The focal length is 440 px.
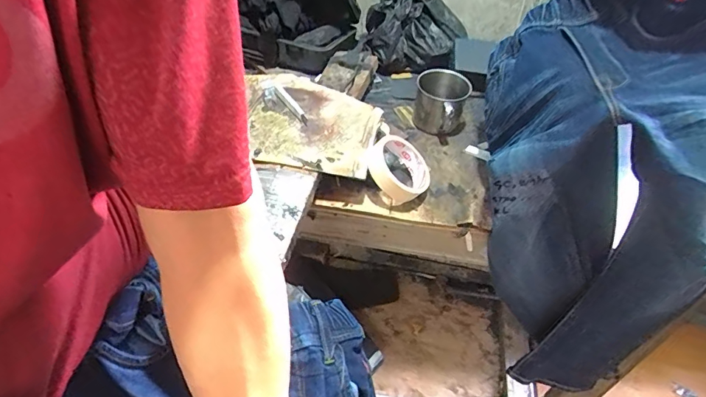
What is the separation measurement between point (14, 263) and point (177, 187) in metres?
0.103

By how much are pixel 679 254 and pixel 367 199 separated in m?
0.357

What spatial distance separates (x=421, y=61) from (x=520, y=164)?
41.7 cm

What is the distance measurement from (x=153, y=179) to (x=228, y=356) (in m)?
0.127

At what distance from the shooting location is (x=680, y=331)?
129.6 centimetres

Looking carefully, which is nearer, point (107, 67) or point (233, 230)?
point (107, 67)

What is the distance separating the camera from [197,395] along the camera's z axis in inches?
11.87

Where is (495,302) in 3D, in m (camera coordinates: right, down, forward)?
(0.438, 0.320, 1.344)

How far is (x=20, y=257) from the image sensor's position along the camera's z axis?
0.249m

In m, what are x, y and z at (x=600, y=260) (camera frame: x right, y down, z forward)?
(0.302, 0.075, 0.533)

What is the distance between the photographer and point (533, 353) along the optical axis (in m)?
0.637

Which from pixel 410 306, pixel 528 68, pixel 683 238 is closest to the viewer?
pixel 683 238

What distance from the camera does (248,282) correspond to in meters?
0.282

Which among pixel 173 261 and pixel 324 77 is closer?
pixel 173 261

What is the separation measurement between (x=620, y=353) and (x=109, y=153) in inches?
26.90

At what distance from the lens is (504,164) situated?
18.29 inches

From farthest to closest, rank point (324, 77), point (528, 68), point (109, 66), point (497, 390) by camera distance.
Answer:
point (497, 390), point (324, 77), point (528, 68), point (109, 66)

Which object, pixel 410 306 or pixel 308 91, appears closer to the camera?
pixel 308 91

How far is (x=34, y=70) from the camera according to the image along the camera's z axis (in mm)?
185

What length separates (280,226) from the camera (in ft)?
1.687

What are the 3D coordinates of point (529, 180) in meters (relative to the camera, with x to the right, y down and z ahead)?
(0.183, -0.019, 0.454)

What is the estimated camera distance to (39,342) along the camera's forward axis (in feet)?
1.086

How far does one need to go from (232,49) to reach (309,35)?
61.0 cm
